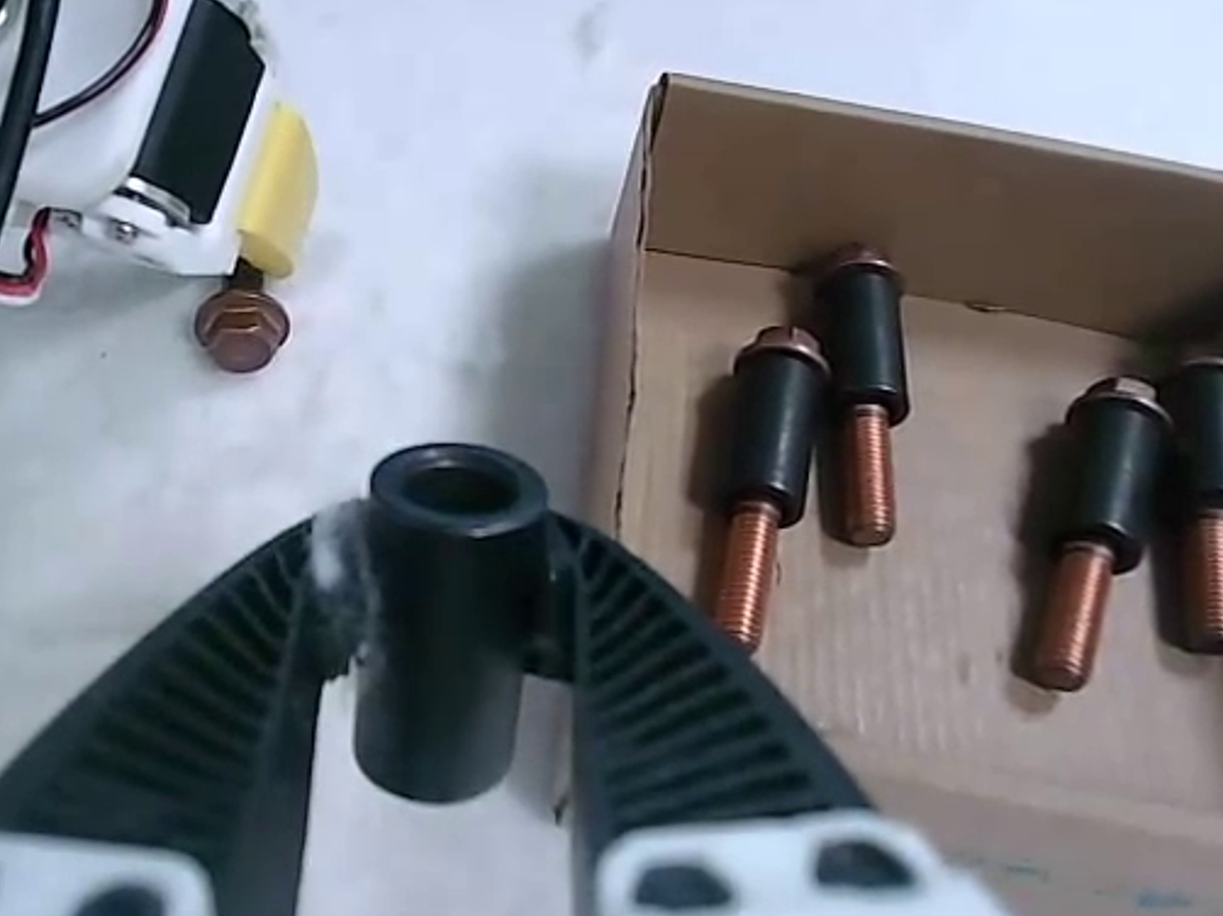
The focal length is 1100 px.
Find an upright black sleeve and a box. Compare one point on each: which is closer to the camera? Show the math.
Upright black sleeve: pixel (459, 598), depth ≈ 11.5 cm
Box: pixel (907, 183), depth ≈ 24.5 cm
Compare the depths: 11.5 < 24.5
Closer to the camera: upright black sleeve
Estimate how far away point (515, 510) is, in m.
0.118
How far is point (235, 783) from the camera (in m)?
0.088
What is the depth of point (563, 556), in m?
0.120
